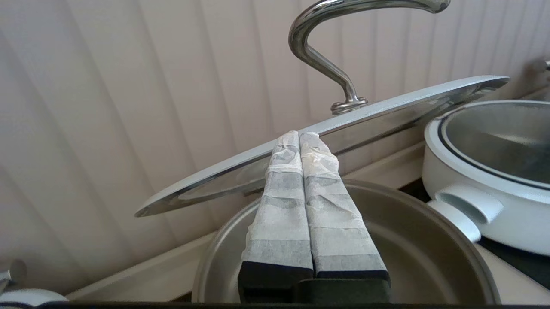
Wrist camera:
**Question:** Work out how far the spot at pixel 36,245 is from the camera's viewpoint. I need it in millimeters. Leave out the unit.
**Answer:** 418

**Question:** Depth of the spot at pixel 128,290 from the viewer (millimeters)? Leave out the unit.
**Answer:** 442

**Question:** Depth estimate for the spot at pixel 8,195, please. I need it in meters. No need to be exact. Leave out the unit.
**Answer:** 0.38

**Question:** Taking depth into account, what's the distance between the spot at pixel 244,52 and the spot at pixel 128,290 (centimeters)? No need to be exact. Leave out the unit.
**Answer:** 42

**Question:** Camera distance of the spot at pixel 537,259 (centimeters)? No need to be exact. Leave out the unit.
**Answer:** 41

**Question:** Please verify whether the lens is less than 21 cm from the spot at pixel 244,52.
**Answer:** No.

